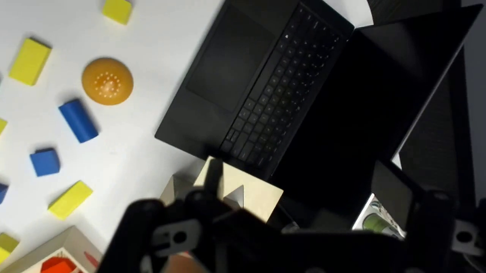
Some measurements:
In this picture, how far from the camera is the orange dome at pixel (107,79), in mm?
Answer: Roughly 413 millimetres
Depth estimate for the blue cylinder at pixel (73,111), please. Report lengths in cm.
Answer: Roughly 40.2 centimetres
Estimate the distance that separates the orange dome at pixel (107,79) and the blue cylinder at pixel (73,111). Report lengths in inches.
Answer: Roughly 2.6 inches
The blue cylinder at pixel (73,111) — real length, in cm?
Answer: Roughly 6.0 centimetres
